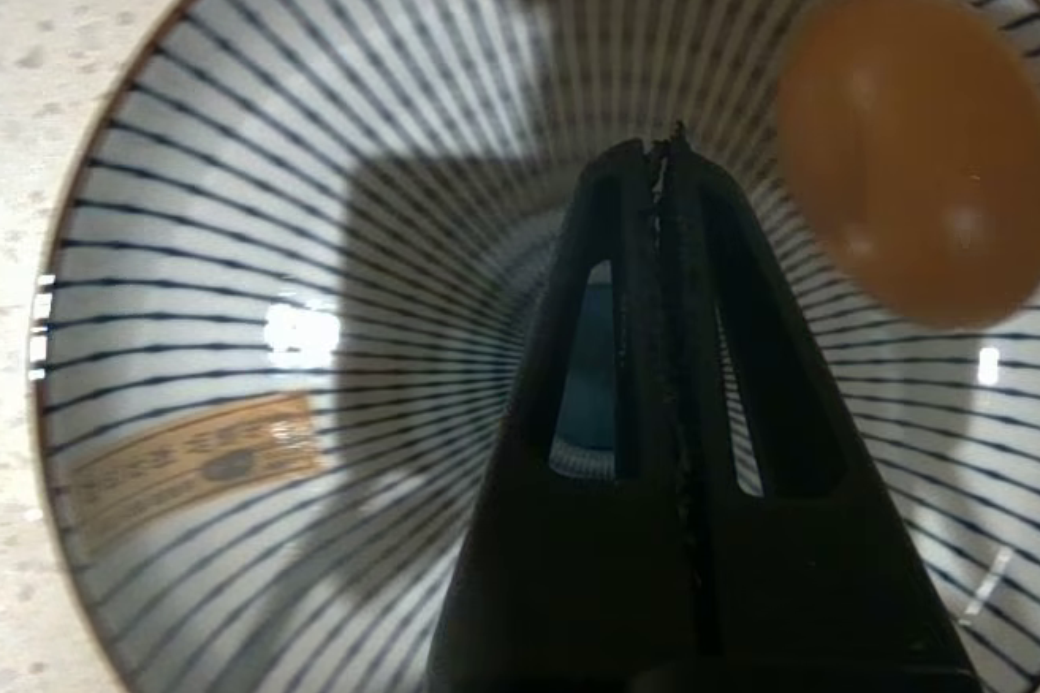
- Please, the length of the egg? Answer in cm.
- 5.8 cm
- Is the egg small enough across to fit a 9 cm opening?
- yep
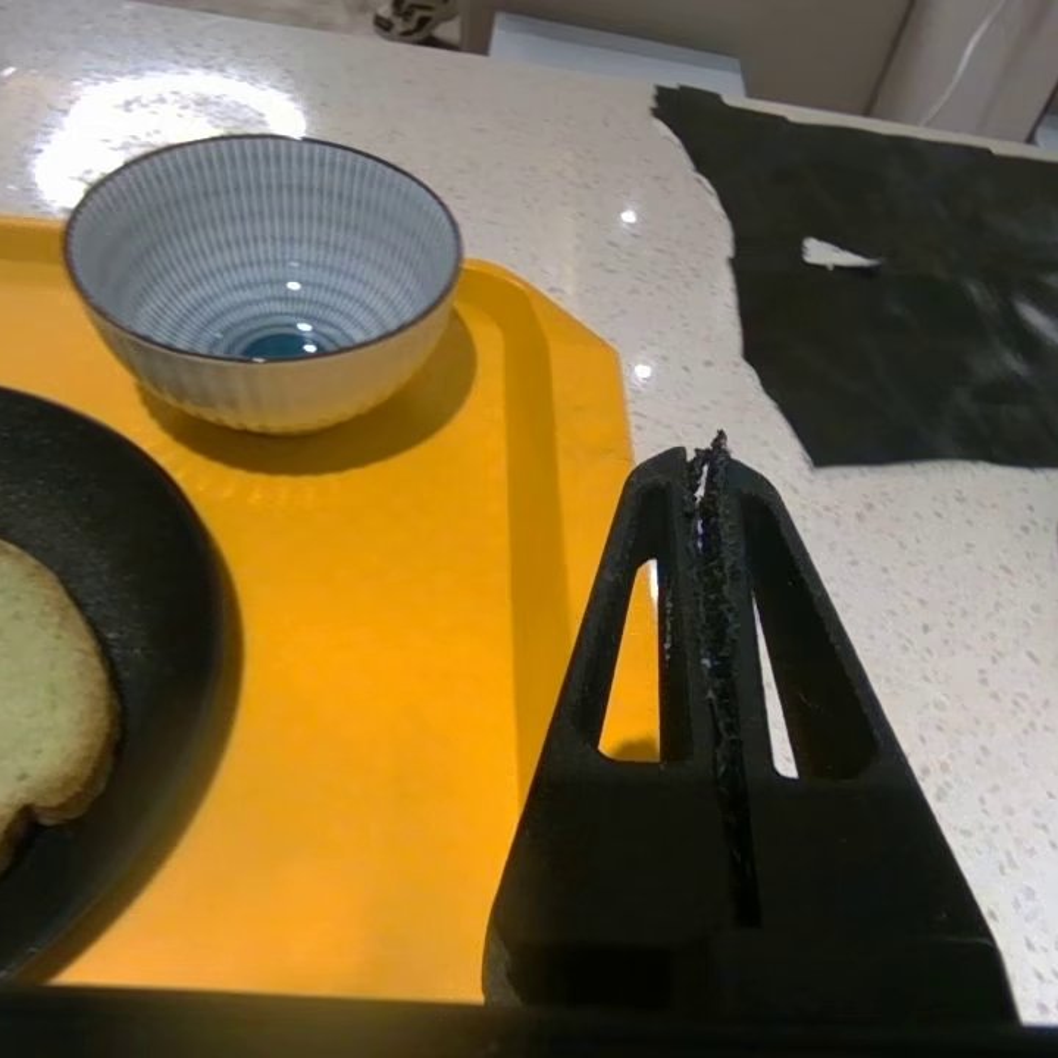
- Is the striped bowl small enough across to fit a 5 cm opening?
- nope
